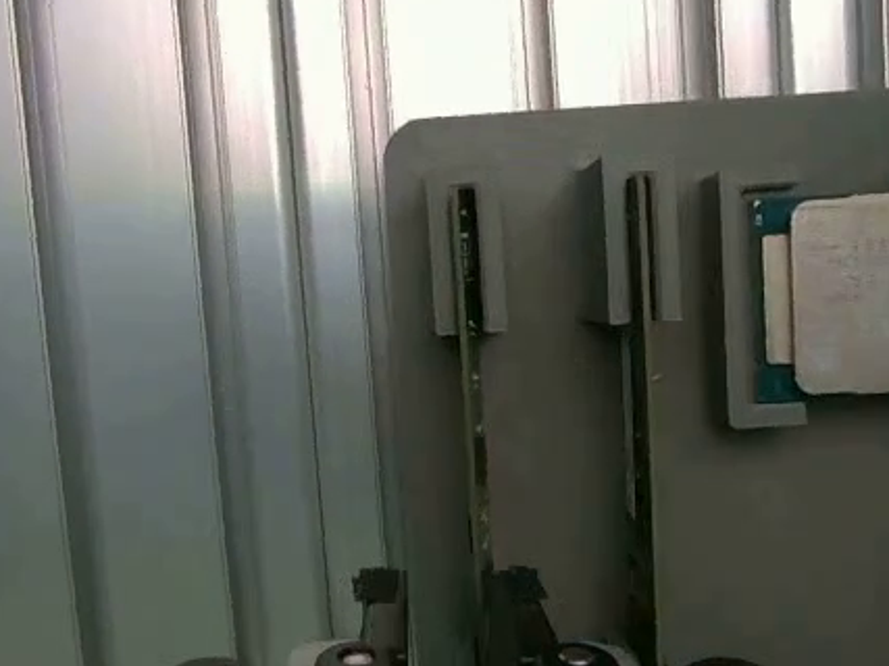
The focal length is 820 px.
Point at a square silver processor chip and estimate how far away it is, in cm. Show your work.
Position in the image: (881, 263)
Opposite edges: (881, 194), (887, 392)
Size in the image = sqrt((887 - 881)^2 + (392 - 194)^2) = 198 px
Real size ≈ 4.3 cm
Depth = focal length * real size / size in the image = 820 * 4.3 / 198 = 17.8 cm
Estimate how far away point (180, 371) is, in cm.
20.2
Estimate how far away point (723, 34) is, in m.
0.195
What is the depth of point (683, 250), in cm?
19.0
